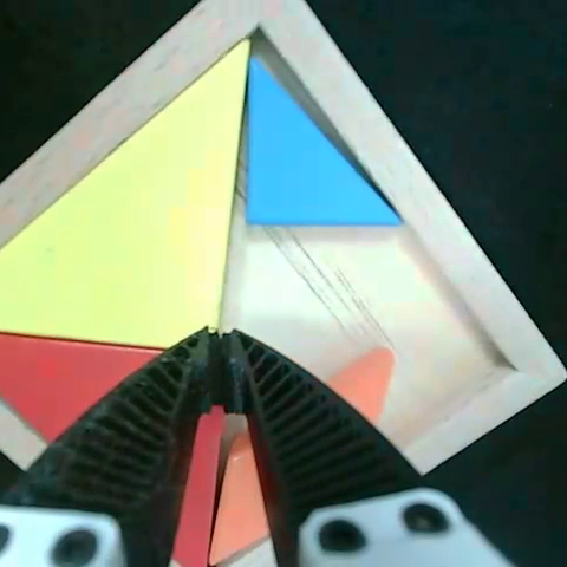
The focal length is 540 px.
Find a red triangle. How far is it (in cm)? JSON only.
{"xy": [49, 378], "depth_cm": 13.5}
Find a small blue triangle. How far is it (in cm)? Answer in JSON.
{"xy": [301, 180], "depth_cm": 12.4}
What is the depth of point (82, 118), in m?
0.120
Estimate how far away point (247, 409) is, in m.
0.109
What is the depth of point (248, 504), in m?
0.148
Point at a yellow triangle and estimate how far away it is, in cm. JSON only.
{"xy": [119, 265], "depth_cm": 12.9}
